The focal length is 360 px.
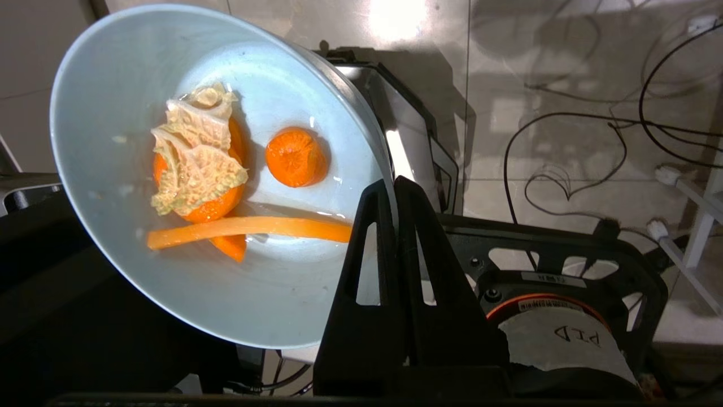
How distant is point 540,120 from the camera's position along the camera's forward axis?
3.029 ft

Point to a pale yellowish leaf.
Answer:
(197, 164)

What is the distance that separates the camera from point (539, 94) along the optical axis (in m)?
0.895

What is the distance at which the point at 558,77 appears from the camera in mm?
868

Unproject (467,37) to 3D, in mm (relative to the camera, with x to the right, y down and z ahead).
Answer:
(248, -401, 869)

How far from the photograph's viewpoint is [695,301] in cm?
112.6

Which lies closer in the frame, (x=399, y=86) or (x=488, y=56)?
(x=399, y=86)

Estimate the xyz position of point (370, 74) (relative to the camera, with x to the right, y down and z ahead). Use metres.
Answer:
(0.014, -0.256, 0.714)

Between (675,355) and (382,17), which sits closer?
(382,17)

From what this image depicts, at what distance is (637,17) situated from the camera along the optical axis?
2.557 feet

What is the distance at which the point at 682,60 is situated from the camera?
0.801m

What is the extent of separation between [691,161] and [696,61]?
0.246 m

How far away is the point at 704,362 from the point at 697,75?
973 mm

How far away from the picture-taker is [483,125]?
960 mm

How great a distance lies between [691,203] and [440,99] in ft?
2.354

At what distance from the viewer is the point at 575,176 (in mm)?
974

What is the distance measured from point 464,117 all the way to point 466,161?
0.408 ft

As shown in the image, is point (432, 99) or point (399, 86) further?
point (432, 99)
